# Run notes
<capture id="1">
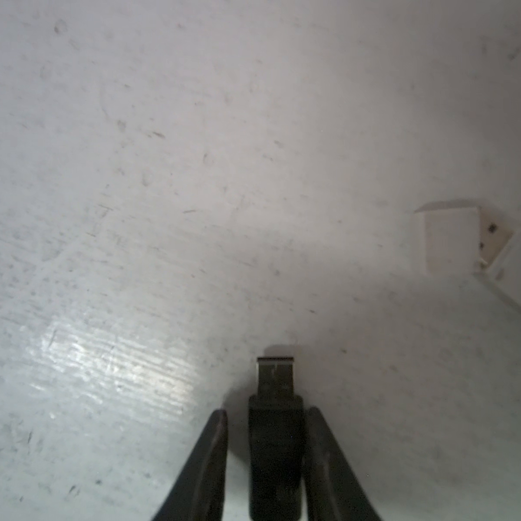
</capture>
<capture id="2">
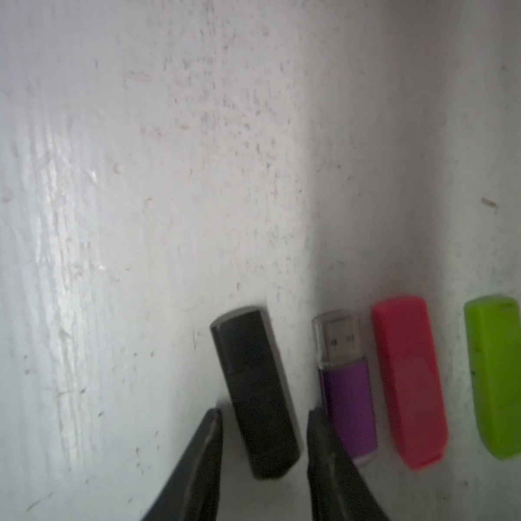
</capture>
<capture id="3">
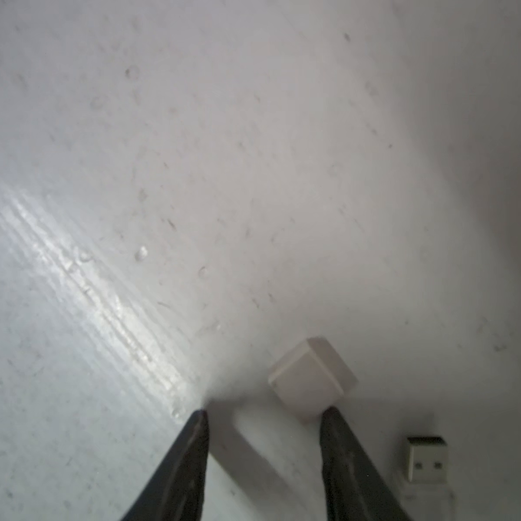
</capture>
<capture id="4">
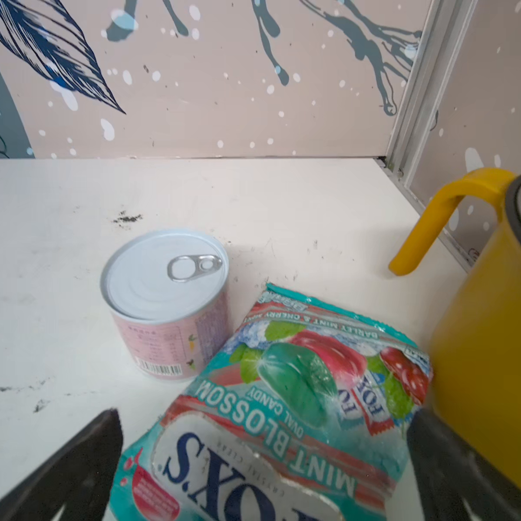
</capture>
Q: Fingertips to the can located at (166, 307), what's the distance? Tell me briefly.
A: approx 8.5 cm
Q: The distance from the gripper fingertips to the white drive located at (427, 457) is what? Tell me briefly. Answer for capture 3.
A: 5.2 cm from the fingertips.
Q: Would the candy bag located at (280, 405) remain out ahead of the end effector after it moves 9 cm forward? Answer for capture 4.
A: no
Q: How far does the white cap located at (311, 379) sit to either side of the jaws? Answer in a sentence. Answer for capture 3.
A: It's 1.4 cm to the right.
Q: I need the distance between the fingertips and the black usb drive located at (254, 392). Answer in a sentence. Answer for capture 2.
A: That's about 1.2 cm.
